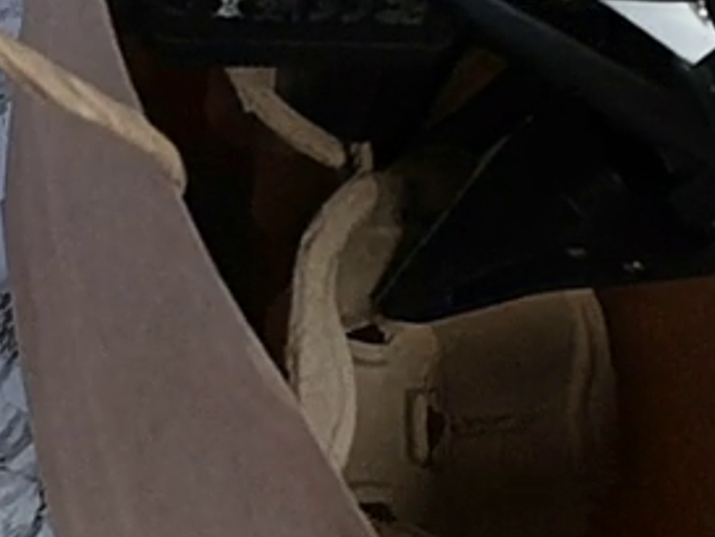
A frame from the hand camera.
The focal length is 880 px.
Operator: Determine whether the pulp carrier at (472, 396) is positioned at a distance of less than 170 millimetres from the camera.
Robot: no
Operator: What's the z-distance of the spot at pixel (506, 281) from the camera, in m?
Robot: The spot at pixel (506, 281) sits about 0.171 metres away.
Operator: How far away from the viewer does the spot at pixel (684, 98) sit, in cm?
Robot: Roughly 12.9 centimetres from the viewpoint.
